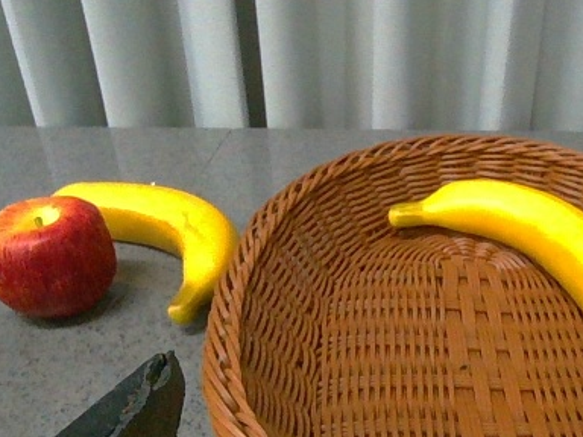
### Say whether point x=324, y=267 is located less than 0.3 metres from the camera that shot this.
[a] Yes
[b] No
b

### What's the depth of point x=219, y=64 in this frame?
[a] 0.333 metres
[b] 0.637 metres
b

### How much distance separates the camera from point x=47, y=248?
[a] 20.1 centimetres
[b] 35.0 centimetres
b

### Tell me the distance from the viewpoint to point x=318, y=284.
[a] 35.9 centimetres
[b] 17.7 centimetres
a

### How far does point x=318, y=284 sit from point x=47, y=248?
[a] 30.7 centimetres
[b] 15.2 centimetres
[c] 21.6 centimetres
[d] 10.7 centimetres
b

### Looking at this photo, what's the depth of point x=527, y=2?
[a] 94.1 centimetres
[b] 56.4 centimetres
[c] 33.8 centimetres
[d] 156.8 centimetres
b

